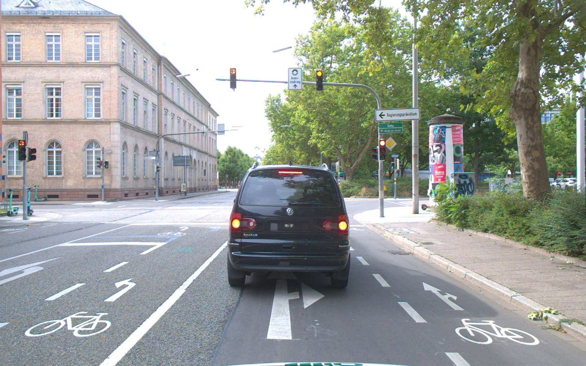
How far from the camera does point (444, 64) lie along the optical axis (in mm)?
16366

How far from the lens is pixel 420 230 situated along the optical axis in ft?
47.7

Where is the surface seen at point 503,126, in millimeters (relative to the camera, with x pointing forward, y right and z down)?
(14925, 6231, -1546)

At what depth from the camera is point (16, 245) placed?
1215cm

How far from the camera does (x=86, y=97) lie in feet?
126

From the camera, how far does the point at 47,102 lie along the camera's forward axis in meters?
38.2

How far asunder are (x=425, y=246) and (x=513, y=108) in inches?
146

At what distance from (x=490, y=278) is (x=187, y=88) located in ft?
198

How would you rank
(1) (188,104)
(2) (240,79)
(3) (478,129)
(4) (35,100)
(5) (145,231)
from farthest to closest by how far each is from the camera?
(1) (188,104) > (3) (478,129) > (4) (35,100) > (2) (240,79) > (5) (145,231)

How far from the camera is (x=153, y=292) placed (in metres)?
6.64

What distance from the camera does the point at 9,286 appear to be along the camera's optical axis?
695 cm

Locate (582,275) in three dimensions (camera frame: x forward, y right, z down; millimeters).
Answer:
(7379, 4267, 1370)

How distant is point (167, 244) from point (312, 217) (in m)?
6.40

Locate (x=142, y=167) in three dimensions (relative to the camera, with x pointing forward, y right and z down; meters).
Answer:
(44.79, -14.06, -1.05)

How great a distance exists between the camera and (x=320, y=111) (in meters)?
41.6

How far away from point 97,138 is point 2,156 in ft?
55.4

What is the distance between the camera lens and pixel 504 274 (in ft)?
25.4

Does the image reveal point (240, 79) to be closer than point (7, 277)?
No

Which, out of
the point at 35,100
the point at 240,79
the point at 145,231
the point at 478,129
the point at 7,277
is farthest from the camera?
the point at 478,129

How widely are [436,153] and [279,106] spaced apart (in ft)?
144

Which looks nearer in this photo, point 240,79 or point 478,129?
point 240,79

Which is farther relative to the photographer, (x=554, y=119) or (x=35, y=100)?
(x=554, y=119)

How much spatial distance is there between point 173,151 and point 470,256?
49332mm
